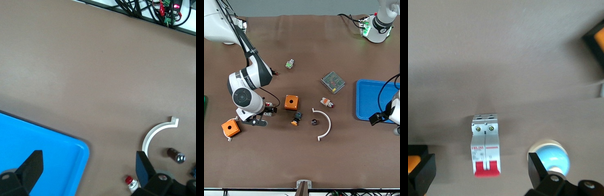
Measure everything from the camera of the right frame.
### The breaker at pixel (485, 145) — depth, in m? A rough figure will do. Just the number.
0.20

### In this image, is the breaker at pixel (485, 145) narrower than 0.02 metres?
No

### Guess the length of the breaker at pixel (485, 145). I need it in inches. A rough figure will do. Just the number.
3

